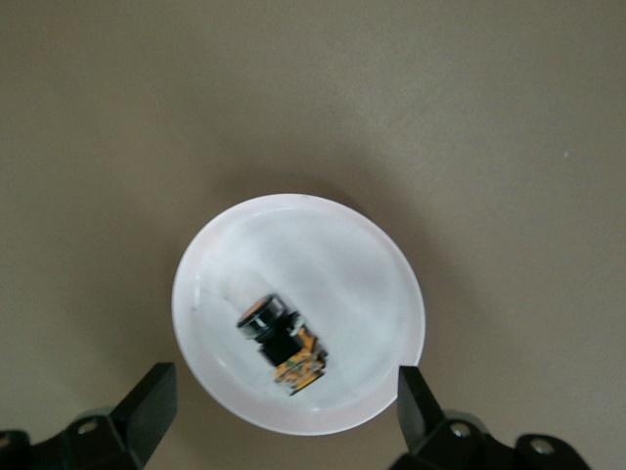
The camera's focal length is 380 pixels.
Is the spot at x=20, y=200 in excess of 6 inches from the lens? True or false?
True
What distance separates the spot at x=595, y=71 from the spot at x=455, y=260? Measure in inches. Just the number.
5.6
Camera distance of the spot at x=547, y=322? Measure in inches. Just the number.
10.3
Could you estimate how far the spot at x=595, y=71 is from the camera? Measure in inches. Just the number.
9.0
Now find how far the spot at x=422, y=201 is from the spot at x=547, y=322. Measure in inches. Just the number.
4.8
